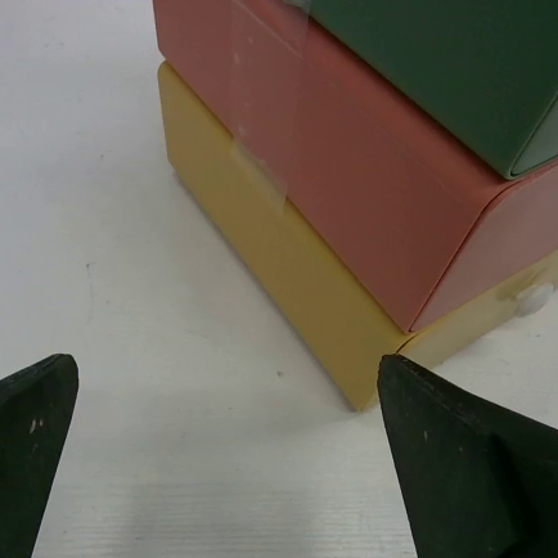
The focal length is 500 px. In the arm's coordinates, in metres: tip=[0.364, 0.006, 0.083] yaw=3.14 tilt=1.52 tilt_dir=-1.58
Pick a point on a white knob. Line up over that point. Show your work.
White knob: pixel (534, 297)
Spot straight below the gripper: (224, 468)
Gap right in the image ~ 0.146 m
Gap up in the image ~ 0.070 m
Image right, in the arm's axes = (cos(yaw), sin(yaw)) = (cos(3.14), sin(3.14)) = (-1.000, 0.002)
Image up, in the arm's axes = (-sin(yaw), cos(yaw)) = (-0.002, -1.000)
Move = gap right * image right + gap up * image up = 0.146 * (-1.000, 0.002) + 0.070 * (-0.002, -1.000) = (-0.146, -0.070) m
Goal = tip + move = (0.364, 0.006) + (-0.146, -0.070) = (0.218, -0.064) m
Length of the move = sqrt((-0.146)**2 + (-0.070)**2) = 0.162 m
Lined up before moving (within 0.02 m)? 0.162 >= 0.02, so no
